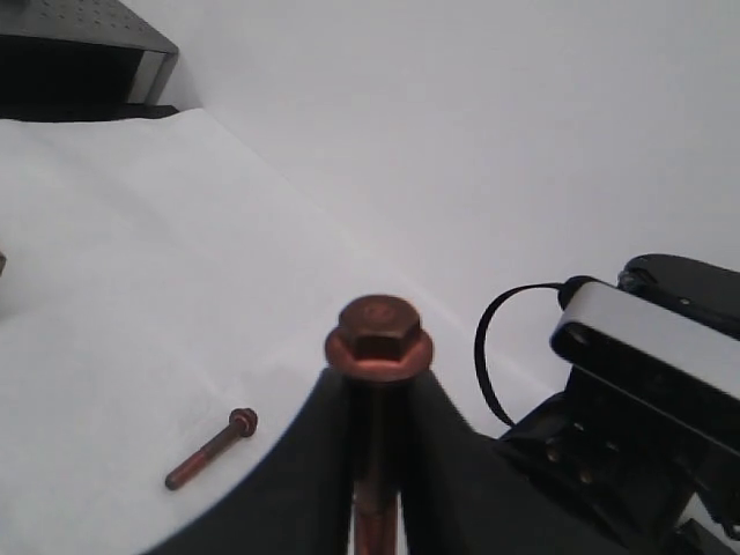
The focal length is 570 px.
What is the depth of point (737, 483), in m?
0.21
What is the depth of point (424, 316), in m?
0.68
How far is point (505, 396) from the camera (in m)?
0.64
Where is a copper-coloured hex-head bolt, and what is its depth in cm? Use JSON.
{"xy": [378, 343], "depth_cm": 9.5}
